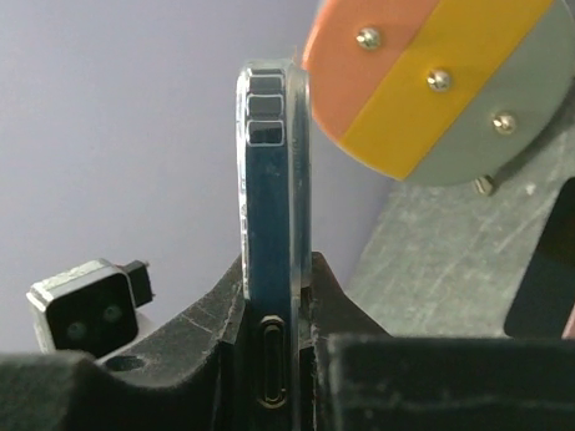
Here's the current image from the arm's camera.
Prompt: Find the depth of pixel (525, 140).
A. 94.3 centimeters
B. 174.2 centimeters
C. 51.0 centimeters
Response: C. 51.0 centimeters

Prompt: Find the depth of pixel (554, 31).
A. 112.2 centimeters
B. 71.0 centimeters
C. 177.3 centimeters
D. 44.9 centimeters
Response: D. 44.9 centimeters

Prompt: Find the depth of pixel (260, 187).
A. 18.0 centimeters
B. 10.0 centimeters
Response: B. 10.0 centimeters

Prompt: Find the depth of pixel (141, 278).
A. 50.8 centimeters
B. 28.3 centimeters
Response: B. 28.3 centimeters

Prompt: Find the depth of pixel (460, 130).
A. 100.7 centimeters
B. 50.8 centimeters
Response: B. 50.8 centimeters

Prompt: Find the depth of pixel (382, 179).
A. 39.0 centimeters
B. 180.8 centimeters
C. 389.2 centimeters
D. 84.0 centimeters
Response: D. 84.0 centimeters

